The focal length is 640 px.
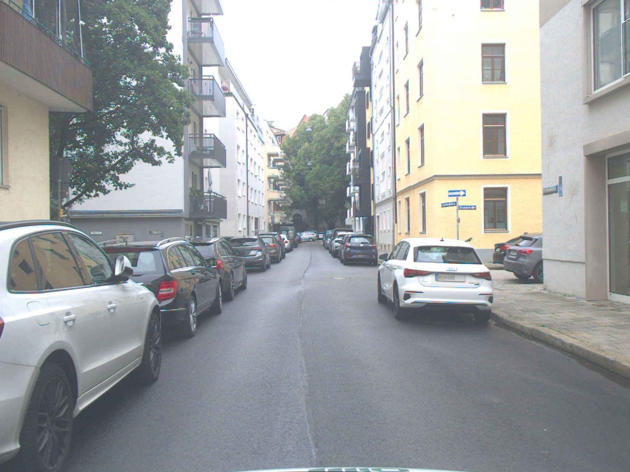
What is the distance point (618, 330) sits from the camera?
362 inches

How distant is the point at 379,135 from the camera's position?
5120 cm

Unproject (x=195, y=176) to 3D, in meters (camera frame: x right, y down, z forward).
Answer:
(-6.71, -3.18, 35.96)

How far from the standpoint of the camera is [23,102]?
43.8 ft

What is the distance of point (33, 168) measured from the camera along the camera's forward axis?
13822 millimetres

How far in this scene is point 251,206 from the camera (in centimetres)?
6395

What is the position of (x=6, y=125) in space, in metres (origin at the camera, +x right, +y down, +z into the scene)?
(-6.05, -2.07, 12.58)

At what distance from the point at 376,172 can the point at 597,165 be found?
4203 cm

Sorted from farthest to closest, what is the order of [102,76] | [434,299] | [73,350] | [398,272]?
[102,76]
[398,272]
[434,299]
[73,350]

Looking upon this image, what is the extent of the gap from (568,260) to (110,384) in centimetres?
1177

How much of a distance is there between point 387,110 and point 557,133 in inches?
1241

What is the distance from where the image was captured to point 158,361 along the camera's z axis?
6.70 meters

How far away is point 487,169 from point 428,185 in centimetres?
299

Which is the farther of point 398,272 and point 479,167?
point 479,167

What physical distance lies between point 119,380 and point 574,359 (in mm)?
5648

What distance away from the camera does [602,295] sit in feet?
42.0

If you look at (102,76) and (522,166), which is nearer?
(102,76)

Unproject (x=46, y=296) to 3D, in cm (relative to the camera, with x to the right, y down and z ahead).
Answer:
(-174, 37, 415)

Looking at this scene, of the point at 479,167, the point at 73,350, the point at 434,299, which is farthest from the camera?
the point at 479,167

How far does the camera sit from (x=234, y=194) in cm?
5249

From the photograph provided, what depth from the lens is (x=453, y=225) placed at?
96.9ft

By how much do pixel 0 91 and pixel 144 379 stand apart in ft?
27.4

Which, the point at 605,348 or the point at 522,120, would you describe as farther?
the point at 522,120
